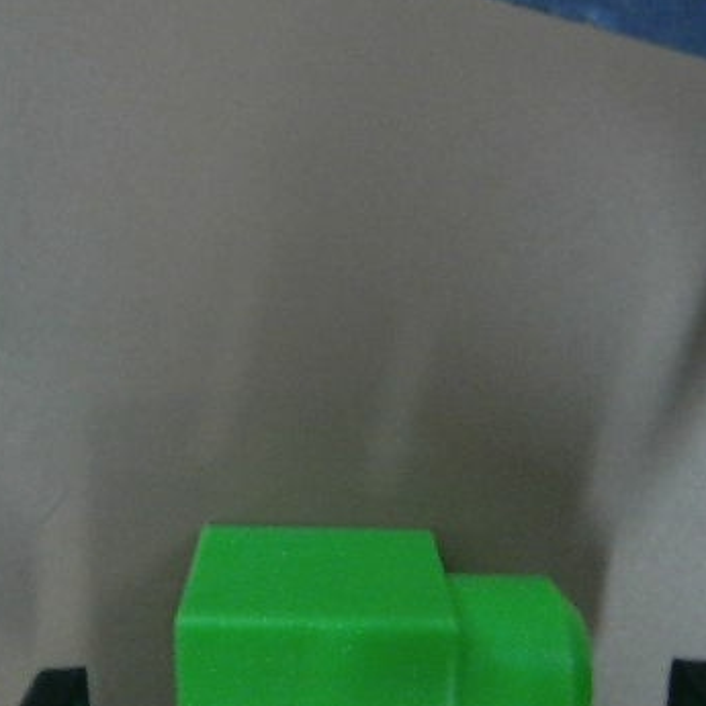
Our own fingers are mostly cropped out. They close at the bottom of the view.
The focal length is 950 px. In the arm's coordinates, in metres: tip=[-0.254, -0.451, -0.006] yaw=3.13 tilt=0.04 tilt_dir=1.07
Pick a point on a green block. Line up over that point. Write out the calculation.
Green block: at (350, 672)
Where the gripper would land: (372, 686)
Gap right in the picture ~ -0.004 m
Gap up in the picture ~ 0.019 m
Picture right, in the arm's axes = (cos(yaw), sin(yaw)) = (cos(3.13), sin(3.13)) = (-1.000, 0.012)
Picture up, in the arm's axes = (-sin(yaw), cos(yaw)) = (-0.012, -1.000)
Move = gap right * picture right + gap up * picture up = -0.004 * (-1.000, 0.012) + 0.019 * (-0.012, -1.000) = (0.004, -0.019) m
Goal = tip + move = (-0.254, -0.451) + (0.004, -0.019) = (-0.250, -0.470) m
Distance to move = sqrt(0.004**2 + (-0.019)**2) = 0.019 m
Lined up to begin with (within 0.02 m)? 0.019 < 0.02, so yes
